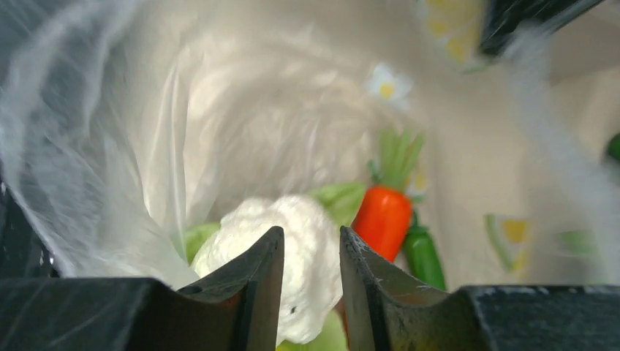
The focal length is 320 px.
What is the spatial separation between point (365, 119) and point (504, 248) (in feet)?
0.599

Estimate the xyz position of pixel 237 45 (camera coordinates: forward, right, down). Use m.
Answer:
(0.288, -0.071, -0.122)

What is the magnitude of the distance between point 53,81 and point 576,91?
487 mm

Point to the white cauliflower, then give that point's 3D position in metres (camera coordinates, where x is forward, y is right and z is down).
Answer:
(300, 227), at (0.216, -0.011, 0.032)

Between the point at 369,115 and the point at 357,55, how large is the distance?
0.057m

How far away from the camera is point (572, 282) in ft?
0.995

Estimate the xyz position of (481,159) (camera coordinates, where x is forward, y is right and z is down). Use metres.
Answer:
(0.302, 0.158, -0.019)

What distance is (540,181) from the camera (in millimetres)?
306

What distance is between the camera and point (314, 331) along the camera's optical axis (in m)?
0.225

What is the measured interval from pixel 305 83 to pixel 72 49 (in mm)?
206

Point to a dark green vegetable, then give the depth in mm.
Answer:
[422,256], 268 mm

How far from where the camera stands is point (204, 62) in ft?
0.937

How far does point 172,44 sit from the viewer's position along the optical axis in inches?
11.20

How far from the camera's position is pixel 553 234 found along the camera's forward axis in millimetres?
306

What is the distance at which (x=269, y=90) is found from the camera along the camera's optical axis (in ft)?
0.941

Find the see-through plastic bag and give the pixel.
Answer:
[110,146]

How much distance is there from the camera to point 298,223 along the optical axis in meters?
0.217

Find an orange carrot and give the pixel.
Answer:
[384,216]

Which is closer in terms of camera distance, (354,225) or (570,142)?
(354,225)
